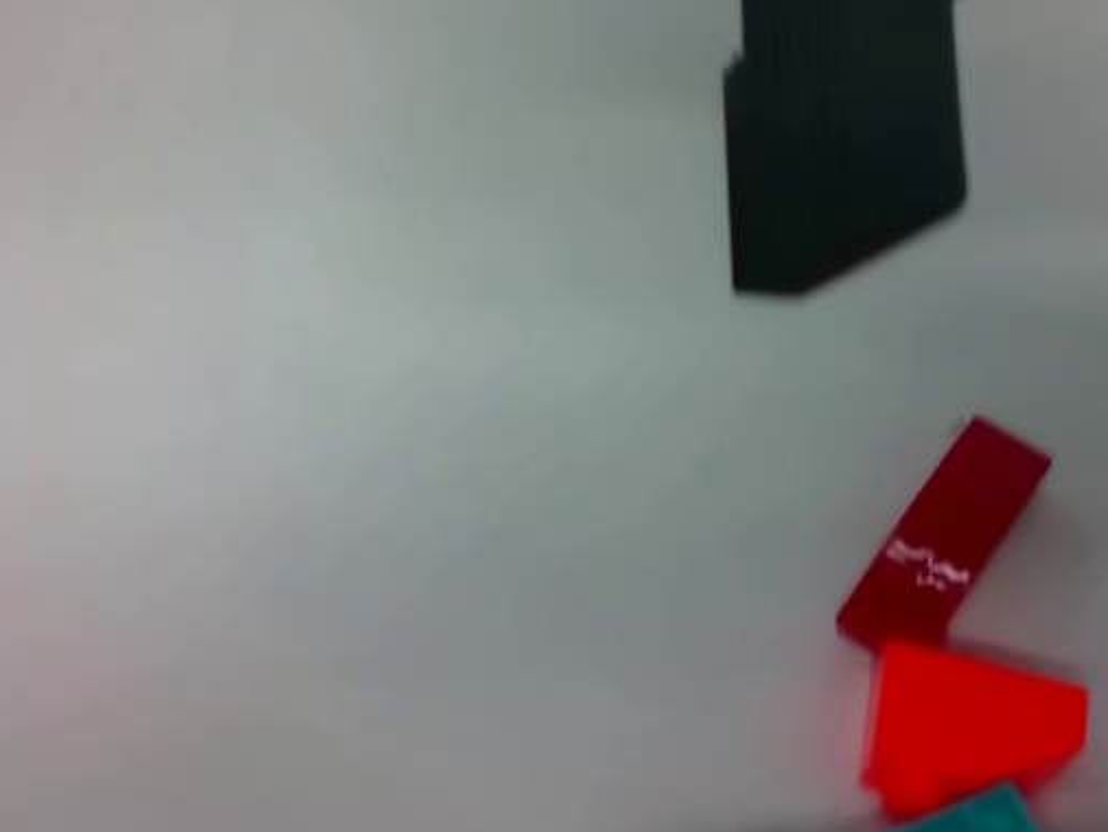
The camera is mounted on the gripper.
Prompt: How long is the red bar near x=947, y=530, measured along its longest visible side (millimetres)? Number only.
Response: 46

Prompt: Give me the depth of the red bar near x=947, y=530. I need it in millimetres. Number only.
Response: 224

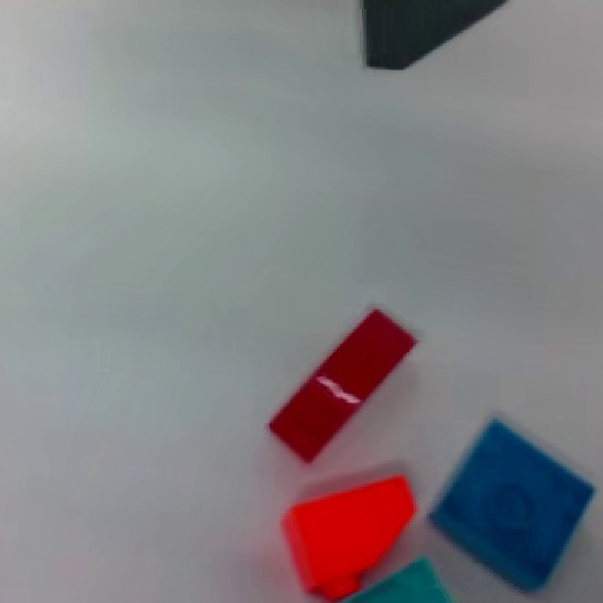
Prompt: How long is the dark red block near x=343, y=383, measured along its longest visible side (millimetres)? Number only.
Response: 47

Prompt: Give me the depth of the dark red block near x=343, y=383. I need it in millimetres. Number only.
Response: 239

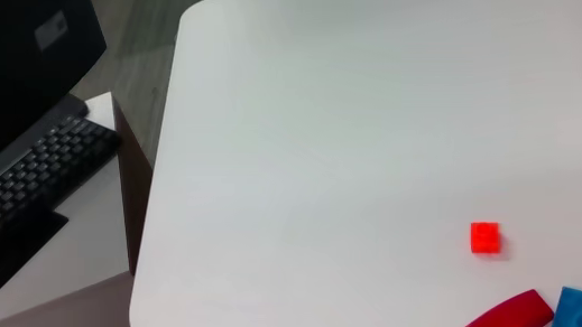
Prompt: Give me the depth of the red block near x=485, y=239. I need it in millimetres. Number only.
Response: 392

